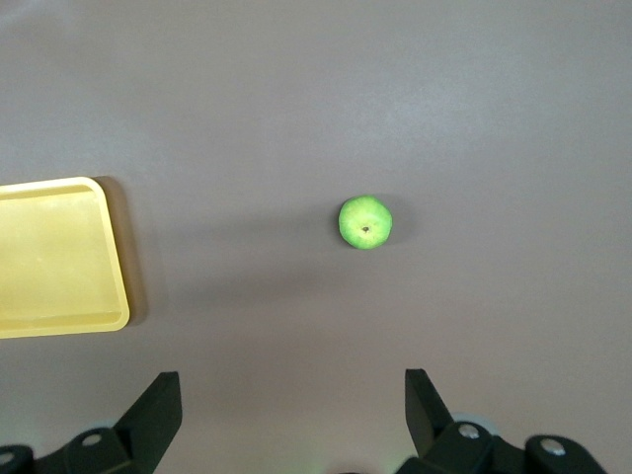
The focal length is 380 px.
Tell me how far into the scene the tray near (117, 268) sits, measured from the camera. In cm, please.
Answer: Close to 62.5 cm.
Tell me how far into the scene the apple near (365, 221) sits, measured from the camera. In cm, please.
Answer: Close to 53.1 cm.
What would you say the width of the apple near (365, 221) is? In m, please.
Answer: Probably around 0.076 m.
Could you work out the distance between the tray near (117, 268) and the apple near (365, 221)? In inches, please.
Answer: ~16.3 in
